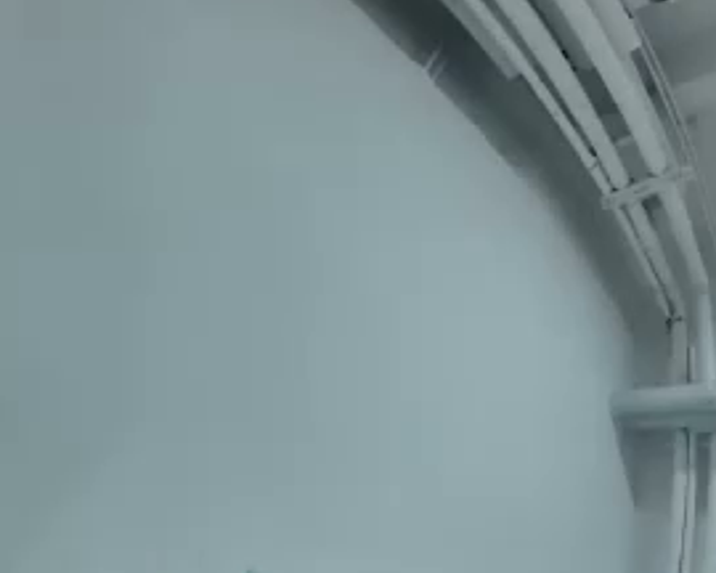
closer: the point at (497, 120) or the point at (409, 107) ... The point at (409, 107)
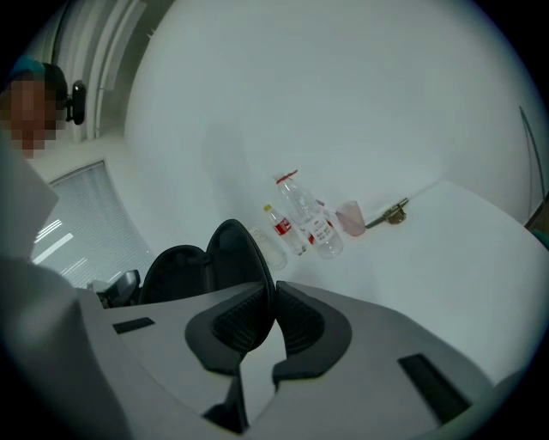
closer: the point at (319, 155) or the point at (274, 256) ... The point at (319, 155)
